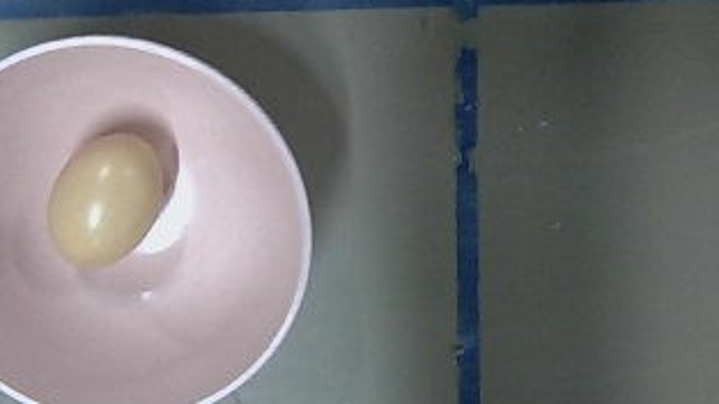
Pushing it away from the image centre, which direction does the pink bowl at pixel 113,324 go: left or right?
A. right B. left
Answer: B
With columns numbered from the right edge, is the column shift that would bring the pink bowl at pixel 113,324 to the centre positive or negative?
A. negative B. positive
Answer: A
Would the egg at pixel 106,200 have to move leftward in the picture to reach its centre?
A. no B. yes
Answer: A
